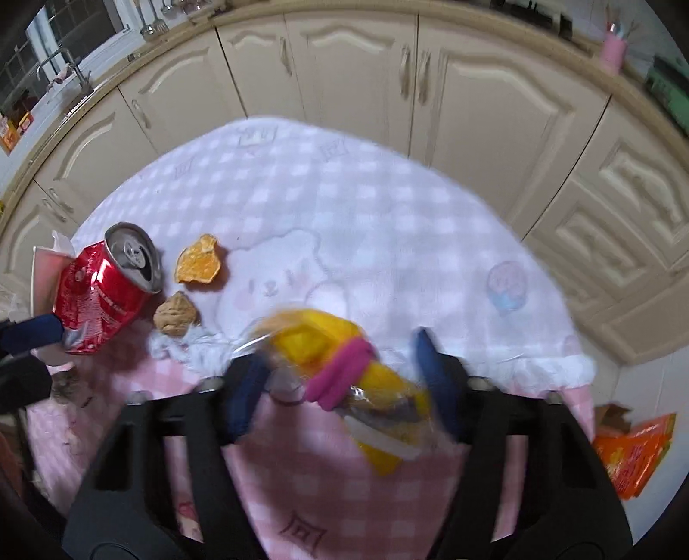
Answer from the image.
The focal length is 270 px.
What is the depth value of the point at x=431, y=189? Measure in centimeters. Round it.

about 16 cm

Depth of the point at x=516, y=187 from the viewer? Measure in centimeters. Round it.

about 54 cm

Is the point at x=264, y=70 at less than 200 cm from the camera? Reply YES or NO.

YES

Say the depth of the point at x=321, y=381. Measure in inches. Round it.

about 3 in

